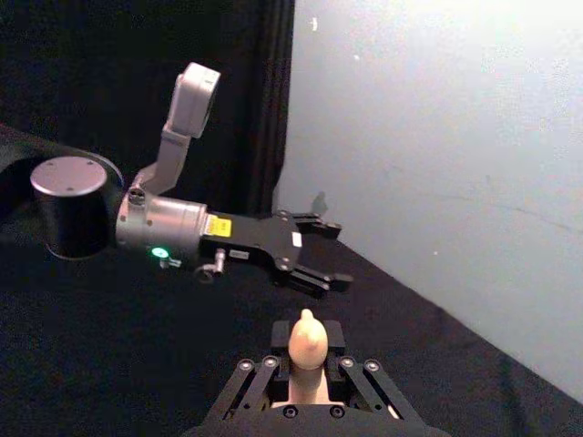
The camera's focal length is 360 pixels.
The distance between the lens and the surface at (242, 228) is 35.5cm.
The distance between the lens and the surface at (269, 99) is 92.7cm.
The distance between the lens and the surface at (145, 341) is 38.6cm.
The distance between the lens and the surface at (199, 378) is 34.7cm.
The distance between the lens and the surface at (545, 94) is 41.2cm.
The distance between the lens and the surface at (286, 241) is 35.6cm.
